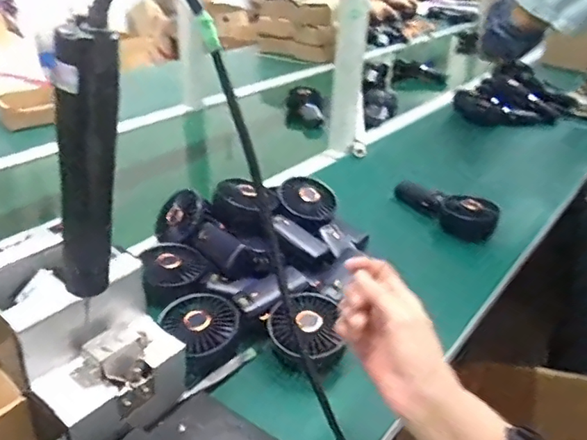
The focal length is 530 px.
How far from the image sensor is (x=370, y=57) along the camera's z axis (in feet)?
6.117

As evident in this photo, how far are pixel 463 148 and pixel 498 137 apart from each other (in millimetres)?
79

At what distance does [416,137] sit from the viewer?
126.0cm

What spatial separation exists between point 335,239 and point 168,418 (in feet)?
1.040

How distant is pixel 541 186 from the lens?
128.2 centimetres

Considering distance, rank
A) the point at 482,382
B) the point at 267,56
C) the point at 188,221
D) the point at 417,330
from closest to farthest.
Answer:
the point at 417,330 → the point at 188,221 → the point at 482,382 → the point at 267,56

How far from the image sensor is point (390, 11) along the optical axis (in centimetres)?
202.1

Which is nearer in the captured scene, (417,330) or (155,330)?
(417,330)

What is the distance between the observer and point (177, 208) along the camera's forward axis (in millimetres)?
740

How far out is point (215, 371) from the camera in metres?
0.572

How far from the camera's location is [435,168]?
4.319 feet

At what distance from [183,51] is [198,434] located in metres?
1.003

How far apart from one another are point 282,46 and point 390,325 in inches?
64.29

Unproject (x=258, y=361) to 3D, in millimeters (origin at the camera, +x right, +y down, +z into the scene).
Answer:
(-41, 163, 612)

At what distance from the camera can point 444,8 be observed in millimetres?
2066

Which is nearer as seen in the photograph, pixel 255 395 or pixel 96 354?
pixel 96 354

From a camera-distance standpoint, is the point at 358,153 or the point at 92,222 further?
the point at 358,153

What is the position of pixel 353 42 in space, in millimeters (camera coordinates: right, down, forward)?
(110, -326, 983)

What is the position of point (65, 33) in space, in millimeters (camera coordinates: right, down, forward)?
(-137, -112, 314)

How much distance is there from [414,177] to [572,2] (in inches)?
21.55

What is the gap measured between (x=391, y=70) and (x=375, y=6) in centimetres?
66.1

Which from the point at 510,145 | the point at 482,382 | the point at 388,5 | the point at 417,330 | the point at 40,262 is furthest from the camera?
the point at 388,5

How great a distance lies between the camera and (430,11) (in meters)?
2.068
